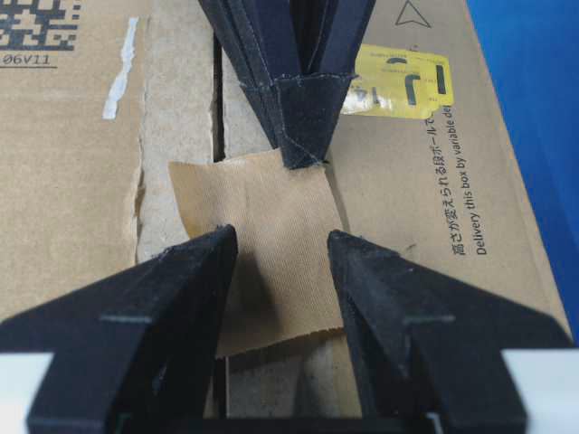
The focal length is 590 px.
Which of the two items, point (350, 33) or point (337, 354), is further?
point (337, 354)

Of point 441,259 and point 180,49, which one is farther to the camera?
point 180,49

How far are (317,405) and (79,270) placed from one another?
3.13 inches

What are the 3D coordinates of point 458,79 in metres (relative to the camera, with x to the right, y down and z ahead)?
(0.068, -0.051, 0.220)

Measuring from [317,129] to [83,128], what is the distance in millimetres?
84

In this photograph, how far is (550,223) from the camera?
32.7cm

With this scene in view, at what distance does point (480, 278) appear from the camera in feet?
0.59

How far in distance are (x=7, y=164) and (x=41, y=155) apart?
0.42 inches

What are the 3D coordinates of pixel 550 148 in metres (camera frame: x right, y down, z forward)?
(0.169, -0.038, 0.354)

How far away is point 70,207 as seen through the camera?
0.574ft

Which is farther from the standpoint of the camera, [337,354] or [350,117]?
[350,117]

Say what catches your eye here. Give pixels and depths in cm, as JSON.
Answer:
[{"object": "white old tape strip", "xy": [117, 88], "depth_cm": 19.9}, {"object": "yellow sticker", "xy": [399, 80], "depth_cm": 21.5}]

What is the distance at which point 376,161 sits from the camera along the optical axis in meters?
0.20

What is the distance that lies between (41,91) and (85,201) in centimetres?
4.8

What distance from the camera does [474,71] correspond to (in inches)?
8.82

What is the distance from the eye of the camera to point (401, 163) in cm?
19.7

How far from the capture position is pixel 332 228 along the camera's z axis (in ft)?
0.60

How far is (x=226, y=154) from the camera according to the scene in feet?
0.62
